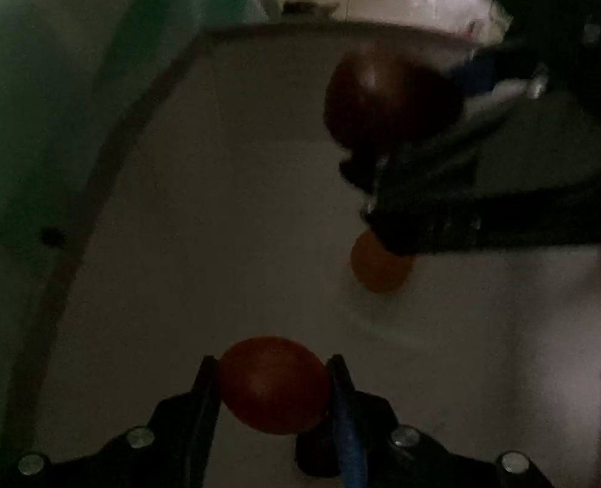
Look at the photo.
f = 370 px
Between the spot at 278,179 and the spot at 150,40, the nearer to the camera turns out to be the spot at 150,40.
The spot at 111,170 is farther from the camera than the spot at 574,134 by 0.116m.
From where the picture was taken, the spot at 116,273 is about 0.176m away.
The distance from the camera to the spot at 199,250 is 0.255m.
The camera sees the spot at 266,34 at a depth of 0.234m.
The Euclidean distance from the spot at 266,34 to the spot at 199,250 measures 0.162m.
